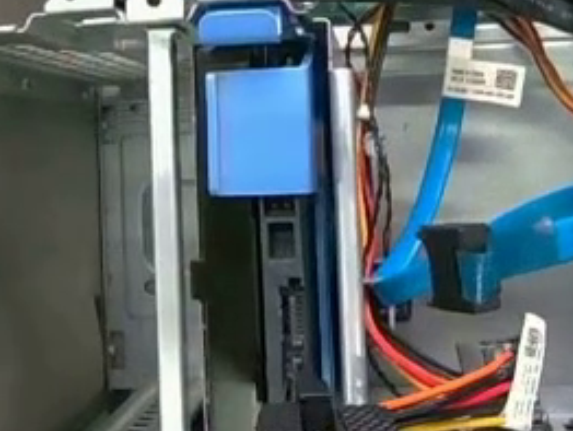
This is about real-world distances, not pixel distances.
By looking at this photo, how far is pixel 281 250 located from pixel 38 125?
0.393ft

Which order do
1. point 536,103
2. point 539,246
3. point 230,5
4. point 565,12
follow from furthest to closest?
point 536,103, point 565,12, point 539,246, point 230,5

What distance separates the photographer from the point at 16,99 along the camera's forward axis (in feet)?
0.82

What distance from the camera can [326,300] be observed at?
0.19 m

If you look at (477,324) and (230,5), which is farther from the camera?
(477,324)

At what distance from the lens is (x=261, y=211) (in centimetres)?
18.4

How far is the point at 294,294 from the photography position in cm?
18.5

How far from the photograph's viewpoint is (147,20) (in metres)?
0.18

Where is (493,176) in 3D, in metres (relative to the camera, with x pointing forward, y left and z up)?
(0.328, -0.077, 0.015)

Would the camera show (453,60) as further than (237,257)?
Yes

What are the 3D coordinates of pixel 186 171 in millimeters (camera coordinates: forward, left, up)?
(189, 22, 10)

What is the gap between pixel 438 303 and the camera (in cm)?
21.8

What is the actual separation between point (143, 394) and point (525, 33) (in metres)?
0.18

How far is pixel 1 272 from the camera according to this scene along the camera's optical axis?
0.23 metres

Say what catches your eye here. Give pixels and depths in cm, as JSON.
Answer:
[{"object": "grey cage", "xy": [77, 27], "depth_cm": 19.2}, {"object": "disk", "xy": [285, 287], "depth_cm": 18.5}]

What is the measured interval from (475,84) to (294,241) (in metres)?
0.11

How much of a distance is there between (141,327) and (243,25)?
19.4 cm

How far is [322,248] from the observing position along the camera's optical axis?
0.618 ft
